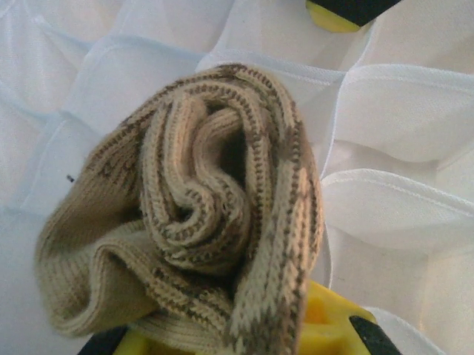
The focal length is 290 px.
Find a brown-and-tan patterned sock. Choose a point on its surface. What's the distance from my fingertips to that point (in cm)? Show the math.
Where the fingertips would meet: at (240, 282), depth ≈ 9.3 cm
Brown-and-tan patterned sock: at (185, 232), depth ≈ 5.7 cm
Forward = object depth - fingertip depth = 5.7 - 9.3 = -3.6 cm
Right of the fingertips ≈ -1.1 cm
Down from the fingertips ≈ -2.3 cm
Straight-line distance = sqrt(forward^2 + right^2 + down^2) = sqrt((-3.6)^2 + (-1.1)^2 + (-2.3)^2) = 4.4 cm
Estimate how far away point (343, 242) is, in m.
0.196
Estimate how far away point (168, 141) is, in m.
0.062
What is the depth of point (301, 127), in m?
0.061
